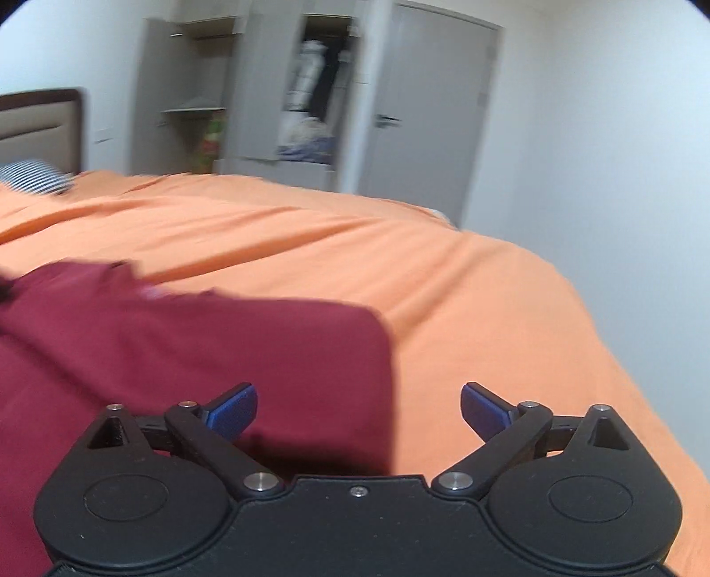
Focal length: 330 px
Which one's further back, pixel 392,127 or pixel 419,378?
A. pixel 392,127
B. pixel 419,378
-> A
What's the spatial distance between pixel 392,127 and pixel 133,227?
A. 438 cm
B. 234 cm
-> B
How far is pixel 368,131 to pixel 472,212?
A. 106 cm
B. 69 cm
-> A
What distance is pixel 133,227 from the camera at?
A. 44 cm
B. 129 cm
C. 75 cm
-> A
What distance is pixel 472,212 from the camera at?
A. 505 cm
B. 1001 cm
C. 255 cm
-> C
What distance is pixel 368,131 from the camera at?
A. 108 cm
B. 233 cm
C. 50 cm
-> B
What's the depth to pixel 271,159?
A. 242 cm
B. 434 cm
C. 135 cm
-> A
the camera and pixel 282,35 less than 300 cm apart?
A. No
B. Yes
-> B
